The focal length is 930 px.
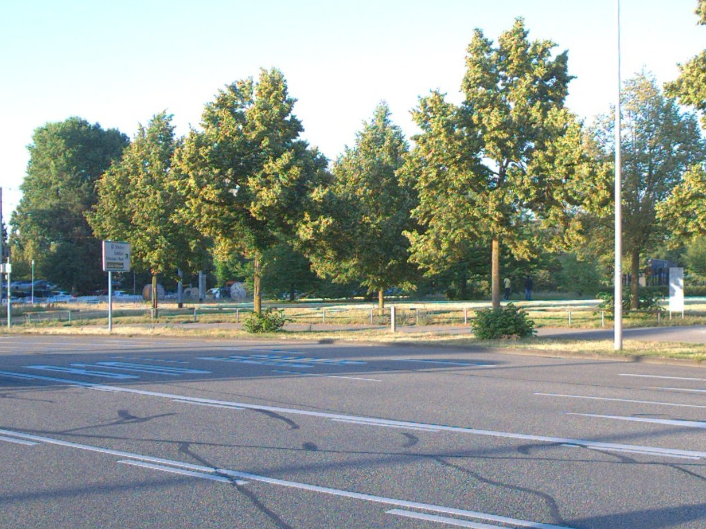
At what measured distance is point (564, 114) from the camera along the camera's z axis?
2677 centimetres

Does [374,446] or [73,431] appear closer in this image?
[374,446]

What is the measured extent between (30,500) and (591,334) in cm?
2497

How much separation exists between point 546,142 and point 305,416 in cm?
1748

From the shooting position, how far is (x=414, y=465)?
810 cm

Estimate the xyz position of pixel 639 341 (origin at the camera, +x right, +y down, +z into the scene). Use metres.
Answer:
(8.19, 2.10, 26.37)

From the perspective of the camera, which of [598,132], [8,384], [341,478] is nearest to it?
[341,478]

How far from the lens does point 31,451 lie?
8711 millimetres

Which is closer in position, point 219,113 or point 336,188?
point 219,113

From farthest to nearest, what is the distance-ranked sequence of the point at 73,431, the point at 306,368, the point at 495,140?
the point at 495,140, the point at 306,368, the point at 73,431

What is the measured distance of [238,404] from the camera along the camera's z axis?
12.6 meters

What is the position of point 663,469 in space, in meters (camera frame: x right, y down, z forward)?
(2.70, 1.70, 7.99)

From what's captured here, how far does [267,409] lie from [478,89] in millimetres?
18382

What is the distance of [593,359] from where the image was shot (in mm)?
21985

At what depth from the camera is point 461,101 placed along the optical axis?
27.3m

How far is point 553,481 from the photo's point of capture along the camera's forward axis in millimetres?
7476

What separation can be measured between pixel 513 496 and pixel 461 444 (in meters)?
2.45

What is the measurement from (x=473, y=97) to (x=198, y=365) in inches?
481

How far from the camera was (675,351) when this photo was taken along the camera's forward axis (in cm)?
2286

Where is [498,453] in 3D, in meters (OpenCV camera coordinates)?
(1.39, 1.72, 8.77)

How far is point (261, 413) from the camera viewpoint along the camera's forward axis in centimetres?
1171

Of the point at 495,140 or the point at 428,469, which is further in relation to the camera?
the point at 495,140

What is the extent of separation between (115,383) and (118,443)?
21.5 feet
